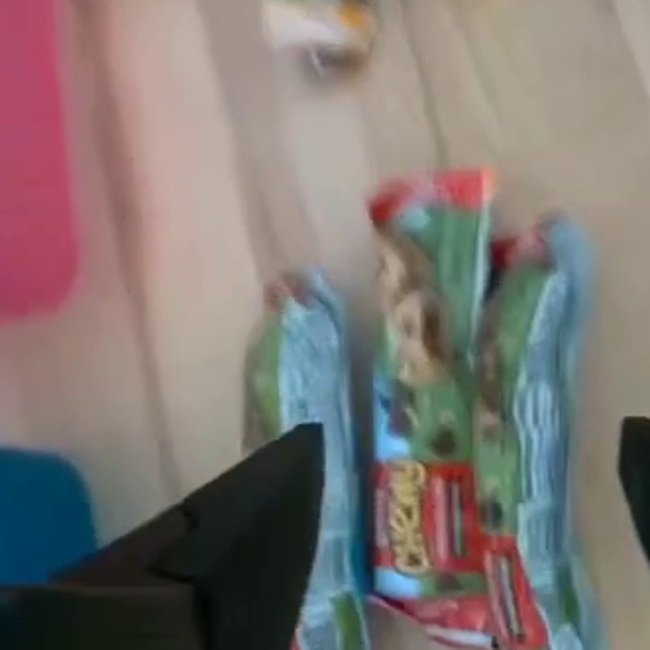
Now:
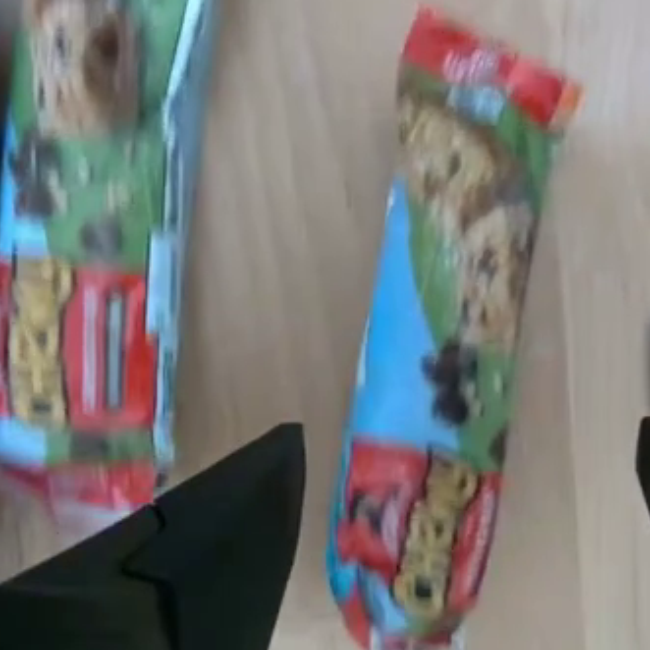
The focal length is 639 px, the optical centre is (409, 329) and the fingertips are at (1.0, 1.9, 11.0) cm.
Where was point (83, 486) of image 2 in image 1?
[441, 616]
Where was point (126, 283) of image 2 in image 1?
[460, 471]
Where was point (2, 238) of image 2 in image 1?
[378, 450]
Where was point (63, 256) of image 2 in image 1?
[418, 457]
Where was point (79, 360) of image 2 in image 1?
[434, 525]
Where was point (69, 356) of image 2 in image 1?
[428, 523]
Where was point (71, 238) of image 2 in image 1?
[423, 445]
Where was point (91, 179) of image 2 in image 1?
[431, 406]
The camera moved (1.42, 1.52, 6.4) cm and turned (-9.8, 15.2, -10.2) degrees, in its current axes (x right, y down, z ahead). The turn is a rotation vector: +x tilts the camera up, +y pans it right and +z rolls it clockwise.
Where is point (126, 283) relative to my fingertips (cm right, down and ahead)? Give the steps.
Match in image 1: (460, 471)
Lens distortion: small
With the camera's turn undone = (460, 471) rotated by (9.8, -15.2, 10.2) degrees = (274, 353)
Parallax in x = 274 − 126 = 148 px
Pixels from centre = 274 − 409 = -135 px
Depth = (focal length × move right − pixels from centre × move ahead) ÷ parallax = (639 × 1.42 − (-135) × 6.4) ÷ 148 = (907.38 − (-864)) ÷ 148 = 1771.38 ÷ 148 = 12.0 cm
Right of the camera = (x − centre x) × depth ÷ focal length = (126 − 409) × 12.0 ÷ 639 = -5.3 cm
Down from the camera = (y − centre y) × depth ÷ focal length = (283 − 329) × 12.0 ÷ 639 = -0.9 cm
Offset = (right, down, depth) − fingertips = (-5.3, -0.9, 12.0) − (1.0, 1.9, 11.0) = (-6.3, -2.8, 1.0) cm
Would closing now pinch that exact spot? no
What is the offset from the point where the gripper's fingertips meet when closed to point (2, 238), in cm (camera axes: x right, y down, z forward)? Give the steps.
Match in image 1: (378, 450)
Lens distortion: small
With the camera's turn undone = (378, 450) rotated by (9.8, -15.2, 10.2) degrees = (192, 319)
Parallax in x = 192 − 2 = 190 px
Pixels from centre = 192 − 409 = -217 px
Depth = (focal length × move right − pixels from centre × move ahead) ÷ parallax = (639 × 1.42 − (-217) × 6.4) ÷ 190 = (907.38 − (-1388.8)) ÷ 190 = 2296.18 ÷ 190 = 12.1 cm
Right of the camera = (x − centre x) × depth ÷ focal length = (2 − 409) × 12.1 ÷ 639 = -7.7 cm
Down from the camera = (y − centre y) × depth ÷ focal length = (238 − 329) × 12.1 ÷ 639 = -1.7 cm
Offset = (right, down, depth) − fingertips = (-7.7, -1.7, 12.1) − (1.0, 1.9, 11.0) = (-8.7, -3.6, 1.1) cm
Would closing now pinch that exact spot? no
